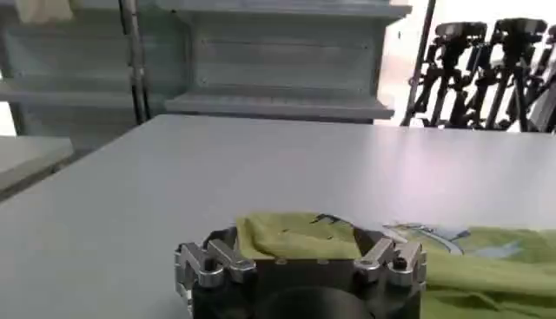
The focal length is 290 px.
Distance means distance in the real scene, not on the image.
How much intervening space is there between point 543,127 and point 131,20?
175.6cm

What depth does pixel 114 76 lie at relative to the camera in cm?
145.4

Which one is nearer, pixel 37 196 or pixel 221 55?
pixel 37 196

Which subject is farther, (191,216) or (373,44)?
(373,44)

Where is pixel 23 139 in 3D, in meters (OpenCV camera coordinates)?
(-0.455, -0.041, 0.506)

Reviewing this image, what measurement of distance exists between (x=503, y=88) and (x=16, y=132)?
243.2 centimetres

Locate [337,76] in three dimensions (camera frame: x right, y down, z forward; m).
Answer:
(0.287, -0.424, 1.404)

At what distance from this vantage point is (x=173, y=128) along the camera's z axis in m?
0.61

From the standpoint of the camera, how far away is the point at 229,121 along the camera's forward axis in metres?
0.67

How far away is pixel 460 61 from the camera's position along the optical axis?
3.775 feet

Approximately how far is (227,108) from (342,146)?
70.0 cm

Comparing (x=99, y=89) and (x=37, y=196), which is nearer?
(x=37, y=196)

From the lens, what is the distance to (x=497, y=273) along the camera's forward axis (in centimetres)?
22.6

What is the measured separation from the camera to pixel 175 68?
130.0 cm

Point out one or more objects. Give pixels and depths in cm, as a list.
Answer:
- green cloth (460, 270): 22.7 cm

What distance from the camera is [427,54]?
1.32 metres

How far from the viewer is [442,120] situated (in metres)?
1.18

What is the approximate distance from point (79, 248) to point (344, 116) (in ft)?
3.26
